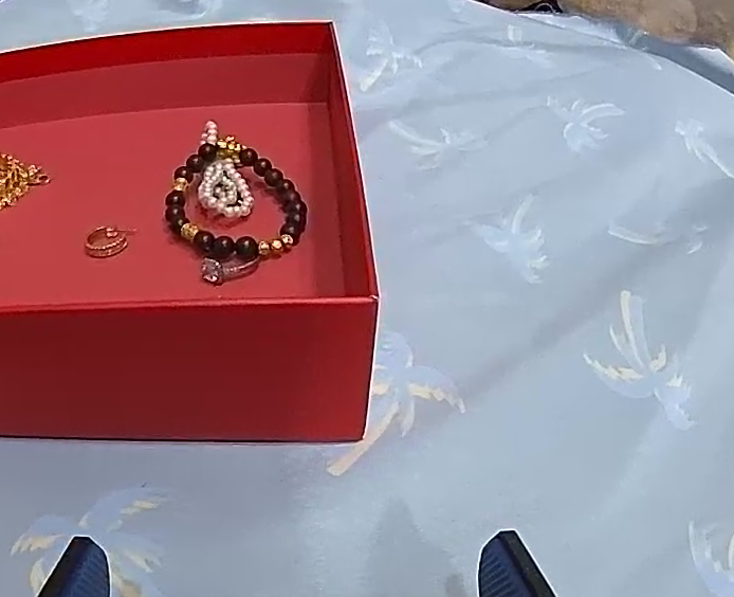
<question>If I'm looking through this camera, how far away is the bed at (661, 477)? No need to be exact.</question>
<answer>It's roughly 17 centimeters from the lens.</answer>
<question>The spot at (465, 490) to the bed at (661, 477), how far? No need to be exact.</question>
<answer>About 6 centimeters apart.</answer>
<question>Which is at less depth: the spot at (103, 543) or the spot at (617, 156)?</question>
<answer>Looks like the spot at (103, 543).</answer>
